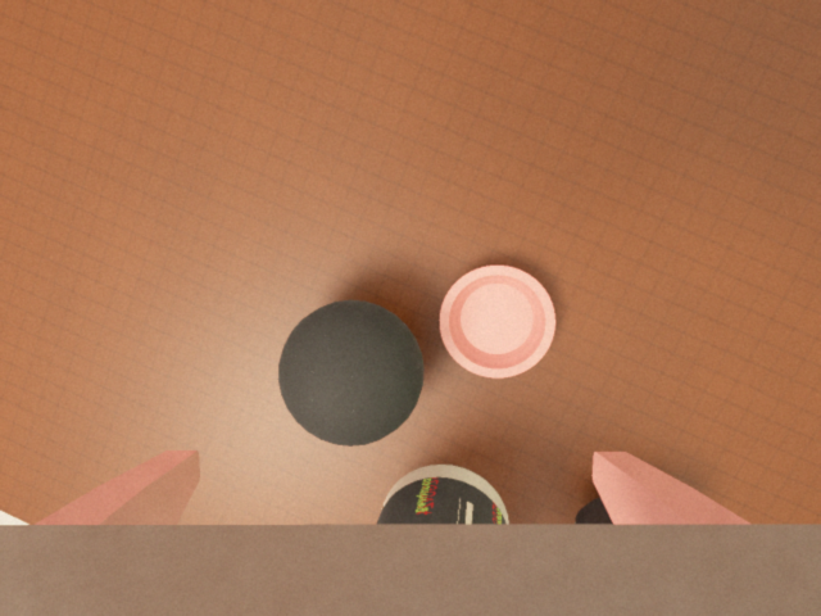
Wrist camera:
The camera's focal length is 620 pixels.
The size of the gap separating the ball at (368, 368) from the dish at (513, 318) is 1.4 centimeters.
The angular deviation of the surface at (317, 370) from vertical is 68 degrees.
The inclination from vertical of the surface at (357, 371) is 67 degrees.
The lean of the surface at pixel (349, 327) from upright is 39 degrees.
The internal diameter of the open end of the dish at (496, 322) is 4.6 centimeters.
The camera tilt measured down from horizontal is 78 degrees.
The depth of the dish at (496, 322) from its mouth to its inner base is 0.9 centimeters.
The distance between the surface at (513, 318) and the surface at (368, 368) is 8.5 centimeters.
